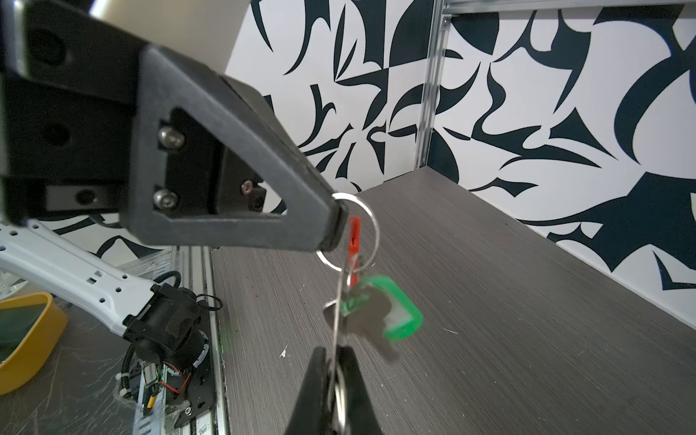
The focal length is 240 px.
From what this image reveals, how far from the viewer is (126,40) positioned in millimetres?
75

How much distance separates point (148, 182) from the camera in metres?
0.09

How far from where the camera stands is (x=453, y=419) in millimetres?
336

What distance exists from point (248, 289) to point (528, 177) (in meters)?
0.69

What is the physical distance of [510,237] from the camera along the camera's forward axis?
1.845ft

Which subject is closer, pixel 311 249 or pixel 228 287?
pixel 311 249

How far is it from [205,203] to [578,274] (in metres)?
0.67

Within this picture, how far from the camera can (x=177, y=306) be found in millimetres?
359

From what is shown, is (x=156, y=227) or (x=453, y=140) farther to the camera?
(x=453, y=140)

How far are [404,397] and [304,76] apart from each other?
0.63m

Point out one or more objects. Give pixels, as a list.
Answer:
- green key [401, 314]
- yellow container [26, 339]

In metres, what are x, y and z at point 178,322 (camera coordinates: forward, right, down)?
(0.351, -0.220, 0.137)

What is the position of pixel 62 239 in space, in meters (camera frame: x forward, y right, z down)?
(0.322, -0.355, 0.024)

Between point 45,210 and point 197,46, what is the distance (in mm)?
81

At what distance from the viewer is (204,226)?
0.09 metres

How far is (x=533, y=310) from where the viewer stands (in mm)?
435

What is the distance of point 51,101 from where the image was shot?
0.233 ft

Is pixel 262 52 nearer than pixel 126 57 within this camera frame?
No
